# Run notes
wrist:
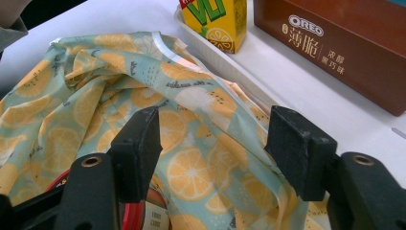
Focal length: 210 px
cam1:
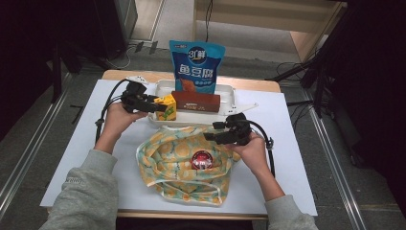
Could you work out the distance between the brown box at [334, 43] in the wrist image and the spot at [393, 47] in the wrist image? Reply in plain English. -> Close to 4.3 cm.
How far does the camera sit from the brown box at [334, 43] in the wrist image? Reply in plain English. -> Around 18.6 cm.
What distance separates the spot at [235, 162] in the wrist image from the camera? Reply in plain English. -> I'd say 14.5 cm.
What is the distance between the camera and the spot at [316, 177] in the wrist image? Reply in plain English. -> 7.0 cm, roughly.
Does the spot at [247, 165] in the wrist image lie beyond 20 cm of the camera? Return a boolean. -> False
